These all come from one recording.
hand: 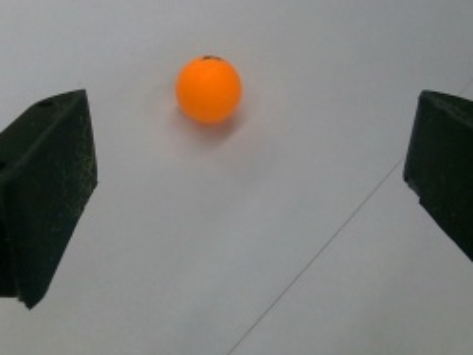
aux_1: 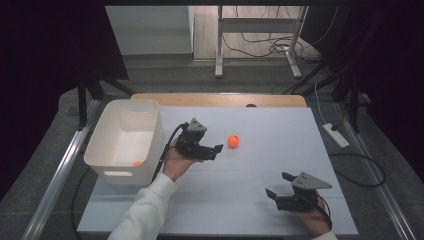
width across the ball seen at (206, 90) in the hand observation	1.5 inches
